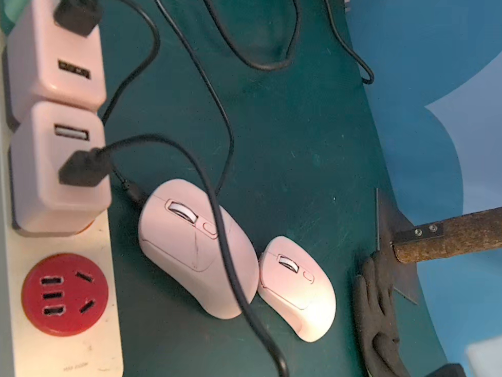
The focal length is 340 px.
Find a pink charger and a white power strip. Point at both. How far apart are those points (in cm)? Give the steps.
Pink charger: pixel (52, 57), depth ≈ 13.1 cm
White power strip: pixel (56, 373), depth ≈ 15.6 cm
Difference across the image ≈ 12.2 cm
Depth difference = 15.6 − 13.1 = 2.5 cm
Distance = √(difference across the image² + depth difference²) = √(12.2² + 2.5²) = 12.5 cm
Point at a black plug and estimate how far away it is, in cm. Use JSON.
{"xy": [79, 11], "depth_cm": 13.1}
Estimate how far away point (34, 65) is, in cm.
12.8
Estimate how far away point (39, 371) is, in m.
0.151
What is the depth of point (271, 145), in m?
0.350
